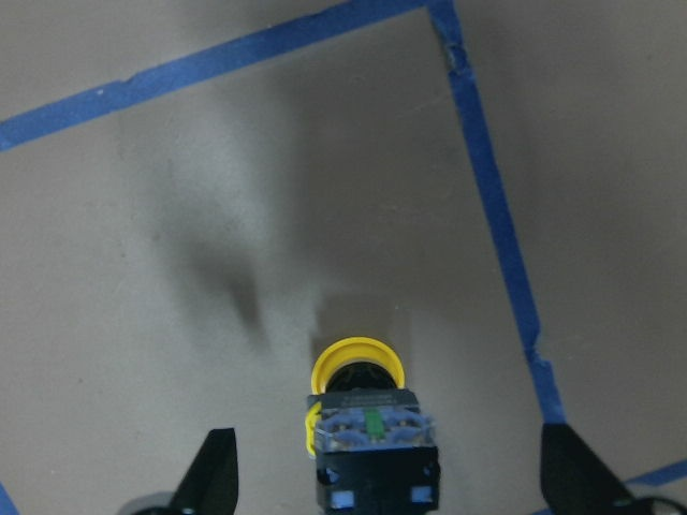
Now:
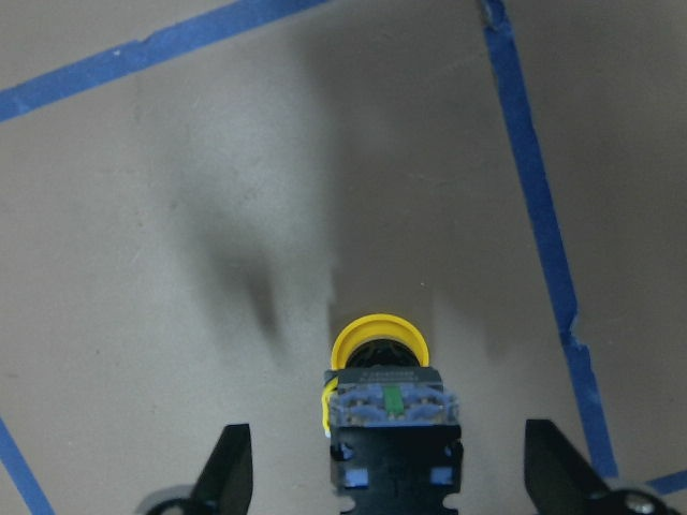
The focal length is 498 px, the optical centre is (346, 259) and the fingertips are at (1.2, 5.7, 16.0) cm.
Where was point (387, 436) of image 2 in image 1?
[370, 459]
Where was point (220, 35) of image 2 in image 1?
[202, 77]
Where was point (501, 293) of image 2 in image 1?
[470, 314]
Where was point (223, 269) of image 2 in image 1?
[205, 297]
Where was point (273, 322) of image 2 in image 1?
[254, 346]
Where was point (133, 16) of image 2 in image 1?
[116, 58]
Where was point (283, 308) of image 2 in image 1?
[265, 333]
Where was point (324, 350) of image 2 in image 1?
[305, 373]
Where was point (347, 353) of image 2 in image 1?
[327, 376]
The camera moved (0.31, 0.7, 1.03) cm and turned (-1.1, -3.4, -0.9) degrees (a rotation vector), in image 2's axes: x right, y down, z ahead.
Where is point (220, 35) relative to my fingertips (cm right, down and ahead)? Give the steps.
In image 1: (202, 77)
Lens distortion: small
Without the rotation = (202, 77) rotated by (1.1, 3.4, 0.9) degrees = (236, 67)
Shift in y = 67 - 35 = 32 px
Pixels from centre = 67 - 259 = -192 px
Depth = (focal length * move down - pixels from centre * move ahead) / shift = (498 * 0.7 - (-192) * 1.03) / 32 = (348.6 - (-197.76)) / 32 = 546.36 / 32 = 17.1 cm
Right of the camera = (x - centre x) * depth / focal length = (220 - 346) * 17.1 / 498 = -4.3 cm
Down from the camera = (y - centre y) * depth / focal length = (35 - 259) * 17.1 / 498 = -7.7 cm
Offset = (right, down, depth) - fingertips = (-4.3, -7.7, 17.1) - (1.2, 5.7, 16.0) = (-5.5, -13.4, 1.1) cm
Is that point where the fingertips would close? no
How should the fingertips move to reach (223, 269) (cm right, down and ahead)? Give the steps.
In image 1: (205, 297)
Lens distortion: small
Without the rotation = (205, 297) rotated by (1.1, 3.4, 0.9) degrees = (236, 285)
Shift in y = 285 - 269 = 16 px
Pixels from centre = 285 - 259 = 26 px
Depth = (focal length * move down - pixels from centre * move ahead) / shift = (498 * 0.7 - 26 * 1.03) / 16 = (348.6 - 26.78) / 16 = 321.82 / 16 = 20.1 cm
Right of the camera = (x - centre x) * depth / focal length = (223 - 346) * 20.1 / 498 = -5.0 cm
Down from the camera = (y - centre y) * depth / focal length = (269 - 259) * 20.1 / 498 = 0.4 cm
Offset = (right, down, depth) - fingertips = (-5.0, 0.4, 20.1) - (1.2, 5.7, 16.0) = (-6.2, -5.3, 4.1) cm
Is that point where the fingertips would close? no
